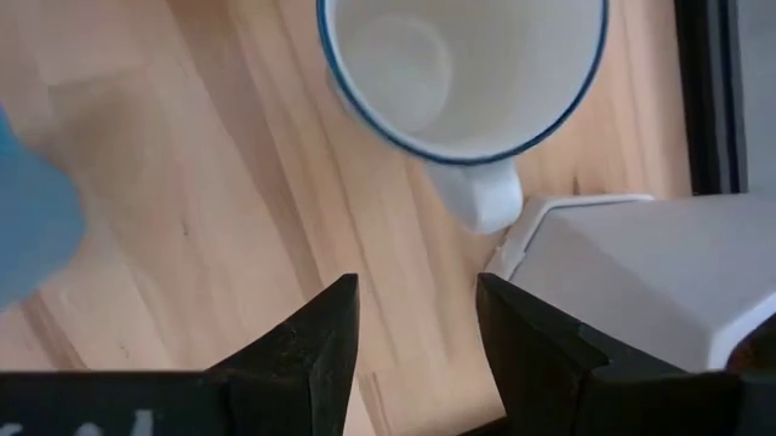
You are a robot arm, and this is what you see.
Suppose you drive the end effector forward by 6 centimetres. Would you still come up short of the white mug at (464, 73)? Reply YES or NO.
YES
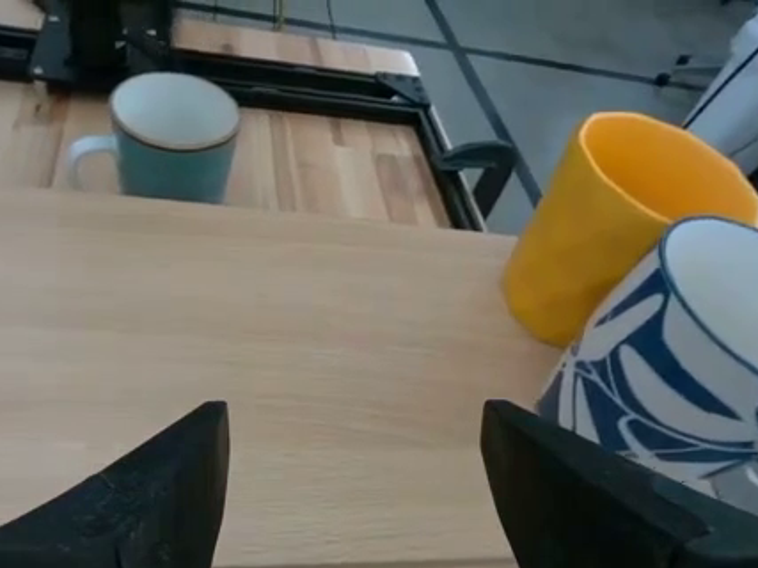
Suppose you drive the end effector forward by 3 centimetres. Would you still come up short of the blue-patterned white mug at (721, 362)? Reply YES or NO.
YES
